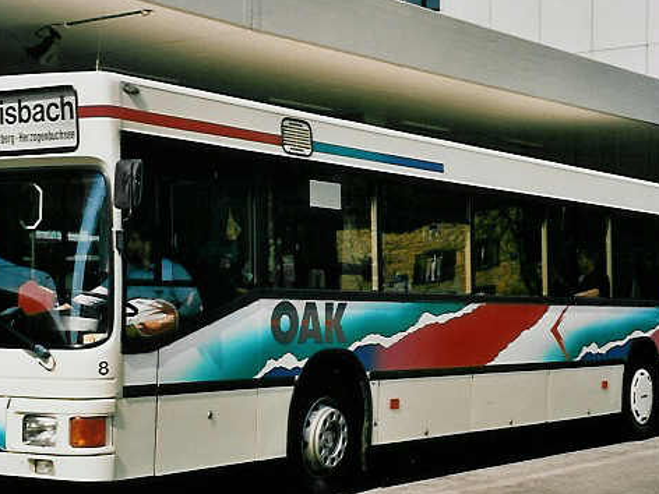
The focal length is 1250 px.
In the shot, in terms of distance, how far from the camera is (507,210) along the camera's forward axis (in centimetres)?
1273

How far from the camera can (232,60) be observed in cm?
1516

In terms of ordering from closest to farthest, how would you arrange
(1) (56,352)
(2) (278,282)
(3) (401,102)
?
(1) (56,352), (2) (278,282), (3) (401,102)

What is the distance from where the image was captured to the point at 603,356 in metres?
14.3

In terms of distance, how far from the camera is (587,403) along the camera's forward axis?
1400 cm

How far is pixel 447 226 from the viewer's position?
11.8m

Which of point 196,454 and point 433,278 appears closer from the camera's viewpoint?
point 196,454

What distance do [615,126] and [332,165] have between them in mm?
11364

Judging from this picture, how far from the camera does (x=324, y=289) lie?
10.2m

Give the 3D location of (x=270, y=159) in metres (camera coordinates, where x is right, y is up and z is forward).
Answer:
(-0.46, 0.68, 9.66)

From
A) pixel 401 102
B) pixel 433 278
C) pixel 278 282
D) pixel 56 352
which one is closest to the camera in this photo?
pixel 56 352

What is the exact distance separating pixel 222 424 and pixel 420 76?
8215 millimetres

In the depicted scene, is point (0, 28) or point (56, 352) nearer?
point (56, 352)

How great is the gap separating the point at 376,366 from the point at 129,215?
333 cm

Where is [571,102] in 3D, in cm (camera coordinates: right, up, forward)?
(360, 215, 1854)

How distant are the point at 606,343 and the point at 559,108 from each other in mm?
5460

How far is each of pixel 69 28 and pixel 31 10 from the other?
839mm

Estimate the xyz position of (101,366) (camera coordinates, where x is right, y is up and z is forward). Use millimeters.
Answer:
(-1471, -769, 8011)

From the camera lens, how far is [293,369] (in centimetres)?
980

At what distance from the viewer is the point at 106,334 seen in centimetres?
806

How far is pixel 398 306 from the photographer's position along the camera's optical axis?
1108 centimetres

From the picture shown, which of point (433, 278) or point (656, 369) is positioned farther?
point (656, 369)

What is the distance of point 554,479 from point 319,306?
2993 mm
